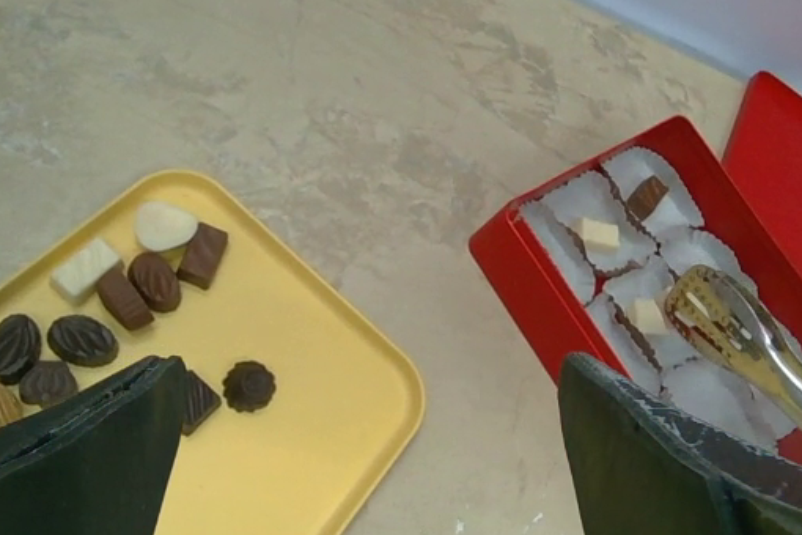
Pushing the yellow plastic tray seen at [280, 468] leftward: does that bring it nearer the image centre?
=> no
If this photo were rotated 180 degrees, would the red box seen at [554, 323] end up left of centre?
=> yes
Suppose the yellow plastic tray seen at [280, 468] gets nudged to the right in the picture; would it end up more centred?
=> yes
